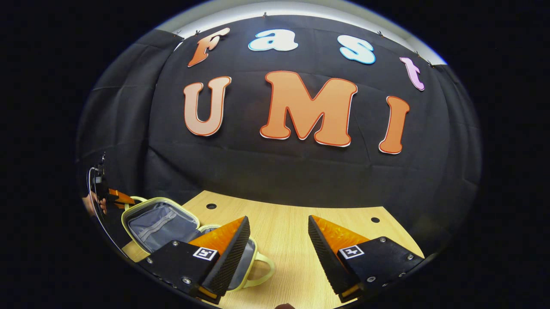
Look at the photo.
Query: How far into the scene is point (319, 117), counting from the camera (inches)?
Result: approximately 18.8 inches
Query: camera distance: point (194, 110) less than point (314, 259)? Answer yes or no.
Result: no
Query: Pick the nearer of point (232, 140) and point (338, 77).
Result: point (338, 77)
Query: How far does the camera sit from point (204, 213) (inches)?
Result: approximately 20.7 inches
Query: From this vantage point, how far off is point (318, 179) (inches)?
Result: approximately 22.9 inches
